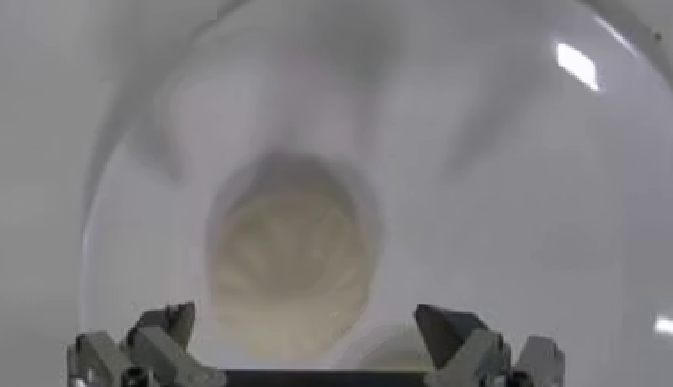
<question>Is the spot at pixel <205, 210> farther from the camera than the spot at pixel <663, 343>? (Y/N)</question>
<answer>N</answer>
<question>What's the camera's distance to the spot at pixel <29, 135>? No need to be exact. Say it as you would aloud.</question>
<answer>two hundred seventy-three millimetres</answer>
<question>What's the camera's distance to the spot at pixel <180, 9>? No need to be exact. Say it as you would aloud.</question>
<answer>two hundred seventy-eight millimetres</answer>
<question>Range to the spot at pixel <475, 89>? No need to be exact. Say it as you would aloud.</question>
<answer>two hundred ninety-nine millimetres</answer>
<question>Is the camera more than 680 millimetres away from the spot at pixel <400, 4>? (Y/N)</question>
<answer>N</answer>
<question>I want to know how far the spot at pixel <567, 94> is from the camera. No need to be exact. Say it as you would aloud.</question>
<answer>three hundred five millimetres</answer>
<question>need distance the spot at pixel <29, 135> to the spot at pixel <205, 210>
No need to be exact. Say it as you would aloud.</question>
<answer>ninety-three millimetres</answer>
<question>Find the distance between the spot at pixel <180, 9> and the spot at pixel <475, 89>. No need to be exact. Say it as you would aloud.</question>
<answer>one hundred fifty millimetres</answer>
